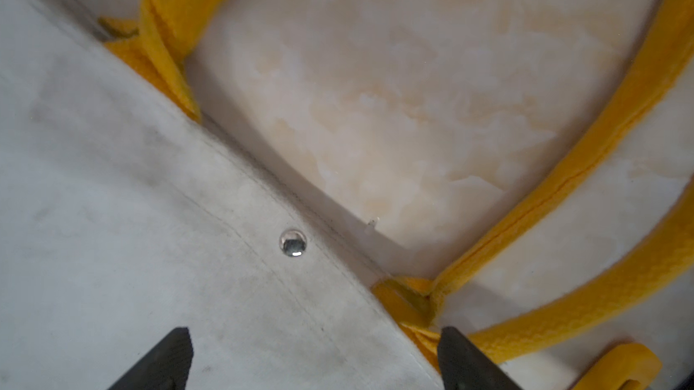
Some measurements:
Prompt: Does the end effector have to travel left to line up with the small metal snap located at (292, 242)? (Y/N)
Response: Y

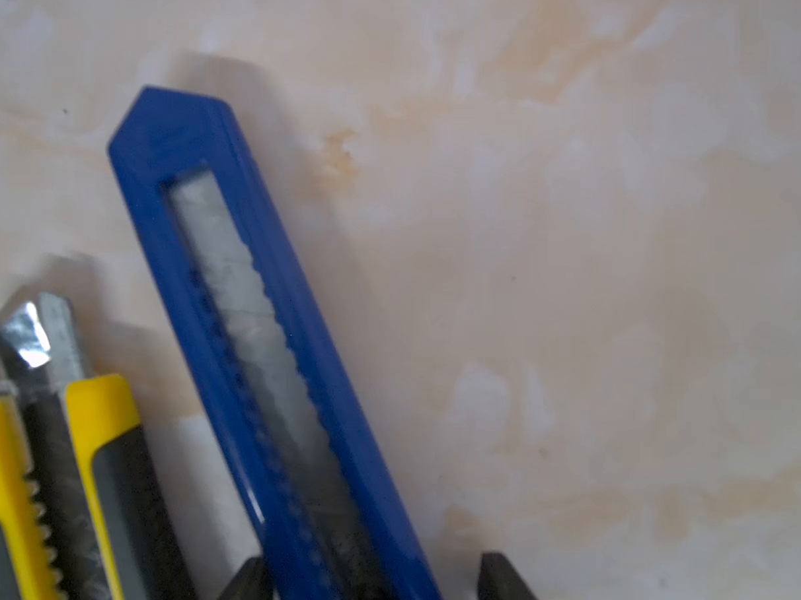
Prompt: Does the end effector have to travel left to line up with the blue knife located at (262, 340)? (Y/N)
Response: Y

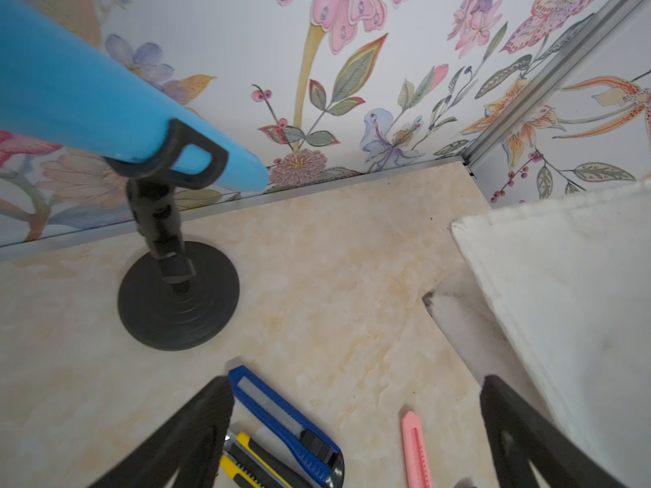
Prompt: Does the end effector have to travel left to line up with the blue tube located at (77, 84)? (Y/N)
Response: Y

